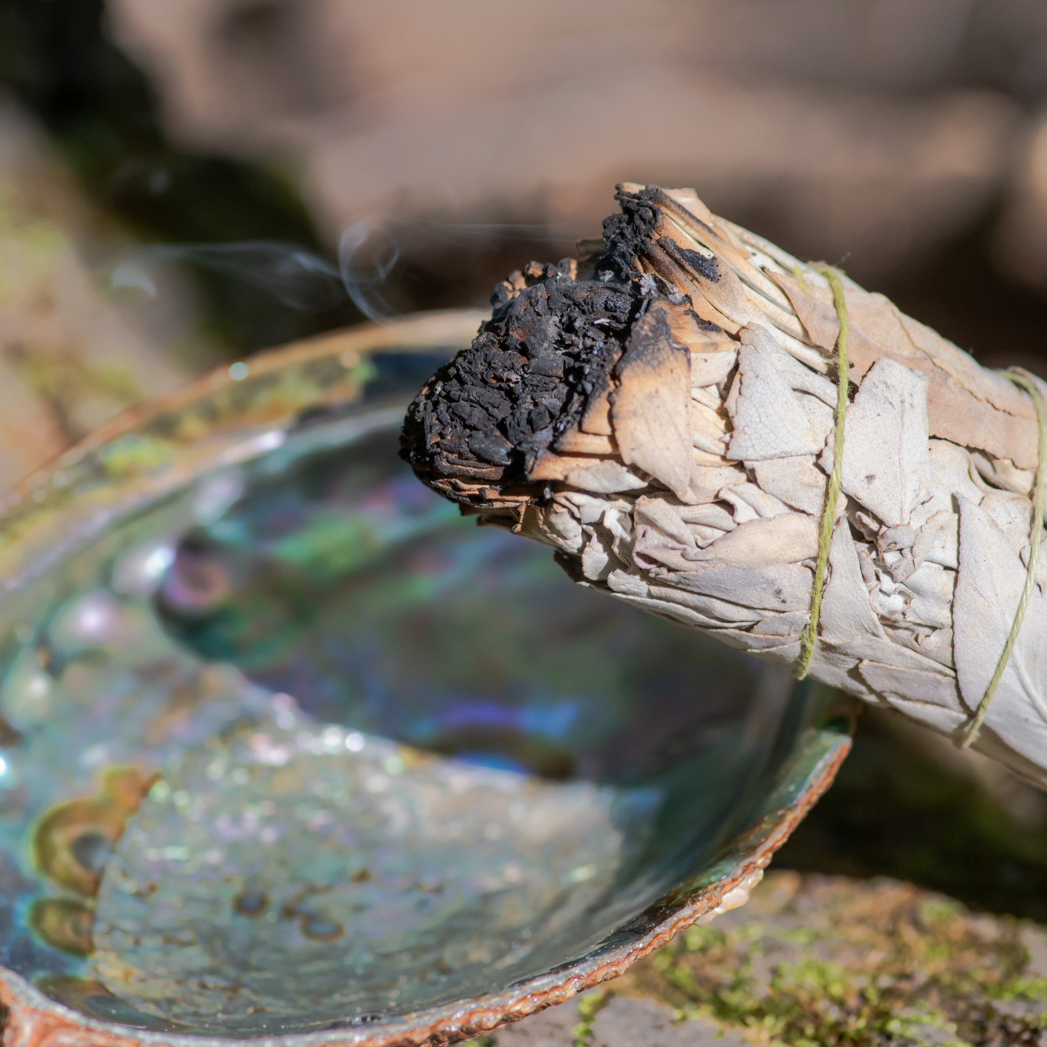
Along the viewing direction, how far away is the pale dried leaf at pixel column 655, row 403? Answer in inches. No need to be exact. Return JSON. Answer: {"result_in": 5}
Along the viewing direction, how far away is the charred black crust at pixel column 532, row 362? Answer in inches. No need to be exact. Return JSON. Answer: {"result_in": 5}
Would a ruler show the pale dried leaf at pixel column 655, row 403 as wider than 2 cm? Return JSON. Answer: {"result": false}
